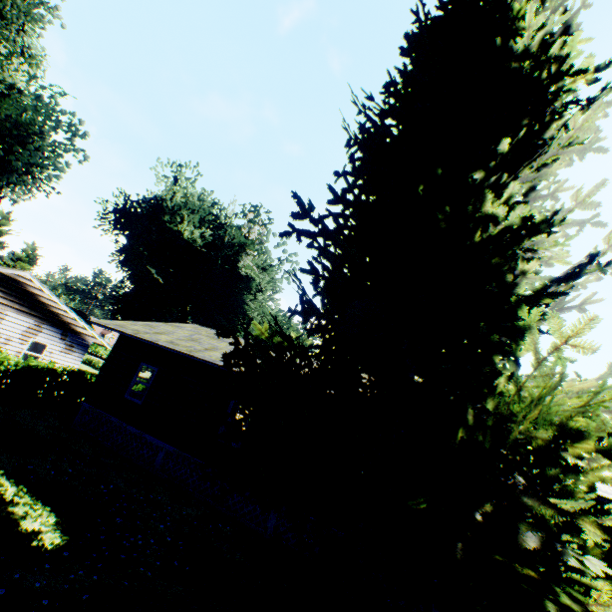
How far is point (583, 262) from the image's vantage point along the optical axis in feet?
21.9

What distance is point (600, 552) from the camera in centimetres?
489

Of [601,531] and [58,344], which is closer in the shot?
[601,531]

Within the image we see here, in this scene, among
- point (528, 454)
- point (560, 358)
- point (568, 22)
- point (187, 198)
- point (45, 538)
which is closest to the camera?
point (560, 358)

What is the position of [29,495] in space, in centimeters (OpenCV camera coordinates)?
(-654, 449, 742)

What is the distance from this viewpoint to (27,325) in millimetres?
17651

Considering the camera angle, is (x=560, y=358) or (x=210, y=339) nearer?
(x=560, y=358)

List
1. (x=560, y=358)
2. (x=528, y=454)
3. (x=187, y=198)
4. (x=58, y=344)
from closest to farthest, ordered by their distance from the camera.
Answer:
(x=560, y=358) < (x=528, y=454) < (x=58, y=344) < (x=187, y=198)

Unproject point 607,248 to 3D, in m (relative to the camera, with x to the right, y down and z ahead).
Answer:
(6.26, -1.19, 6.71)

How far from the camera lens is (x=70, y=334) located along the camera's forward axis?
1948 centimetres

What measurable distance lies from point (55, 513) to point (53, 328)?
15328 millimetres

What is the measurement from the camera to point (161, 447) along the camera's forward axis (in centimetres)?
1231

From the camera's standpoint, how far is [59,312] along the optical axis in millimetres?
18854

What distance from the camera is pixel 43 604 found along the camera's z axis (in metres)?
4.75

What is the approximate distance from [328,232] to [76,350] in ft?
63.9

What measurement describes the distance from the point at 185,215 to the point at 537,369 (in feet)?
91.9

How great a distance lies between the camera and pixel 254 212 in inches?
1291

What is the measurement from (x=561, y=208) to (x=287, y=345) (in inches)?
266

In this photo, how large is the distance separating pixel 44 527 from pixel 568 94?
15214 mm

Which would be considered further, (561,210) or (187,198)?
(187,198)

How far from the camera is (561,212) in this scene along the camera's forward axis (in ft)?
20.7

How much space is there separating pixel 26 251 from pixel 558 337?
53548 mm

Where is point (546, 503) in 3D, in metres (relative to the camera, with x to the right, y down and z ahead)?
(3.36, 2.77, 4.47)
